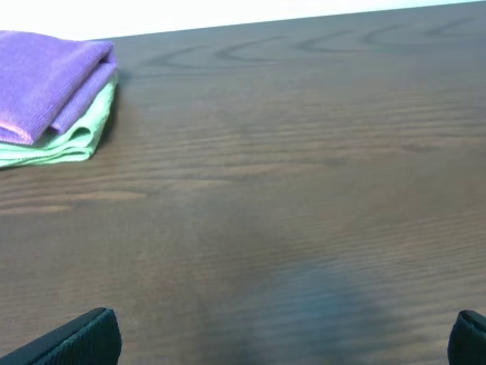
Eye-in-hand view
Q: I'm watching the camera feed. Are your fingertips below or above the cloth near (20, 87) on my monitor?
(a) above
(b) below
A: (b)
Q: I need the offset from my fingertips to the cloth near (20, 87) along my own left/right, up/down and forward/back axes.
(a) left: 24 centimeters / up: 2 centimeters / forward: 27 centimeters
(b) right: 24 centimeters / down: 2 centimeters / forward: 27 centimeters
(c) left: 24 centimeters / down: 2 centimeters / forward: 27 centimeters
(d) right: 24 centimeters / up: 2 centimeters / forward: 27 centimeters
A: (a)
